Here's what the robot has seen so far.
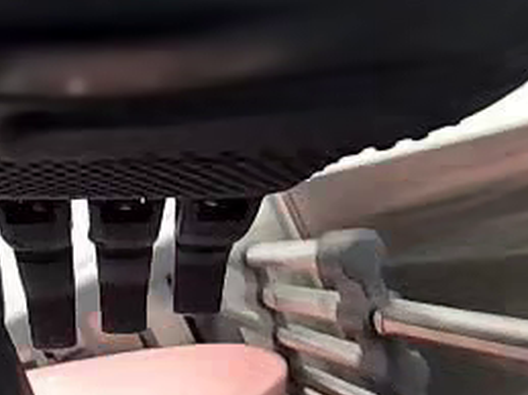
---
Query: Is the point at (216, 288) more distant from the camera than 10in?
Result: No
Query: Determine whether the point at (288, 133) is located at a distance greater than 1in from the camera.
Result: Yes
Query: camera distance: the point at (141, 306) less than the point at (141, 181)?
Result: No
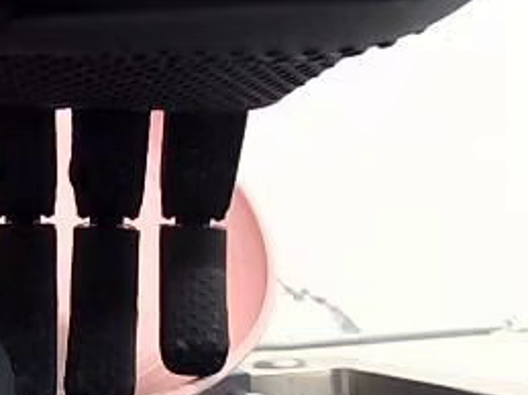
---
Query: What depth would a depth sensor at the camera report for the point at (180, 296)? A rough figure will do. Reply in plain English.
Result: Relative to the camera, the point at (180, 296) sits at a depth of 5in.
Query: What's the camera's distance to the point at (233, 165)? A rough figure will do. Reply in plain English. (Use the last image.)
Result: The depth of the point at (233, 165) is 5in.
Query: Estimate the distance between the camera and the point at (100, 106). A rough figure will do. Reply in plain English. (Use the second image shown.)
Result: From the lens, the point at (100, 106) is about 4in away.
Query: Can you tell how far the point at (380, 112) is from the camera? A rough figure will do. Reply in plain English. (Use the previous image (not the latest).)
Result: The distance from the camera to the point at (380, 112) comes out to 3in.
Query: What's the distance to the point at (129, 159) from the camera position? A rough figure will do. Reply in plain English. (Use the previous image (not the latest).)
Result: In camera coordinates, the point at (129, 159) has a depth of 3in.
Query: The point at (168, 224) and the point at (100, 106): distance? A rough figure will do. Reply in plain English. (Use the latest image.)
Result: The vector from the point at (168, 224) to the point at (100, 106) has a length of 2in.
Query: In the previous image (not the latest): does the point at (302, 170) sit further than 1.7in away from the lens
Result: Yes
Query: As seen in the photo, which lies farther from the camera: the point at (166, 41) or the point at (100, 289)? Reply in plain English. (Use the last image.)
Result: Between the point at (166, 41) and the point at (100, 289), the more distant from the lens is the point at (100, 289).
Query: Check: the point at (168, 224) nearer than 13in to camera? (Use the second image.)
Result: Yes
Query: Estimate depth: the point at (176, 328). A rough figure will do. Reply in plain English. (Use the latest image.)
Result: From where the picture was taken, the point at (176, 328) is about 5in away.
